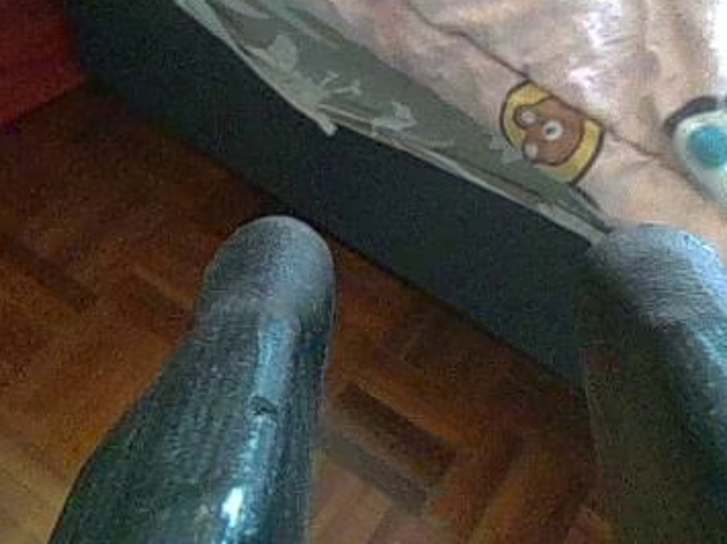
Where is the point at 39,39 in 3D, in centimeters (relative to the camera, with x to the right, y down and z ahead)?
(-34.3, -24.6, 87.8)

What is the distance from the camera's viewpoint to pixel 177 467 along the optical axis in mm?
61

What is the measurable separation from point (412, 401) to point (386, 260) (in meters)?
0.14

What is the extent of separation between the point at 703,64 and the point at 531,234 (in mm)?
225

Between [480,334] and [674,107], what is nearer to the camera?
[674,107]

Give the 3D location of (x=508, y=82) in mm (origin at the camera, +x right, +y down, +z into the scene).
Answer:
(97, -127, 549)

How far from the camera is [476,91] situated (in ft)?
1.85

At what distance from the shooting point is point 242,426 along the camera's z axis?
0.06 m

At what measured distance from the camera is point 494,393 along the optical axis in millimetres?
858

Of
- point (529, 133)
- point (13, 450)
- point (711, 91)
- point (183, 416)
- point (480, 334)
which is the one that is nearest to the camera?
point (183, 416)

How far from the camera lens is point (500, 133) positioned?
1.868ft

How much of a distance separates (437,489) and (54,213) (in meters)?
0.50

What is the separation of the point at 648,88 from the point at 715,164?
63 mm

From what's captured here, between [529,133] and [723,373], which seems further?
[529,133]

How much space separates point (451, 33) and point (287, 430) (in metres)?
0.52

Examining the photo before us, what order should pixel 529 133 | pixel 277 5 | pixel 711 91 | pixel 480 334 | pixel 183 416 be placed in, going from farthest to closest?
1. pixel 480 334
2. pixel 277 5
3. pixel 529 133
4. pixel 711 91
5. pixel 183 416

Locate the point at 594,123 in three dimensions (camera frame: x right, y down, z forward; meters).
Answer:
(0.149, -0.096, 0.527)

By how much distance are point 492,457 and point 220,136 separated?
1.387 ft

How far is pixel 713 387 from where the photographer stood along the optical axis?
0.215ft

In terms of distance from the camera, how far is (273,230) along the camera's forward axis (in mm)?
100

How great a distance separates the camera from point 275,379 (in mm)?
69

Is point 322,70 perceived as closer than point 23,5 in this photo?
Yes

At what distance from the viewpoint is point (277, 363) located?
0.233 ft
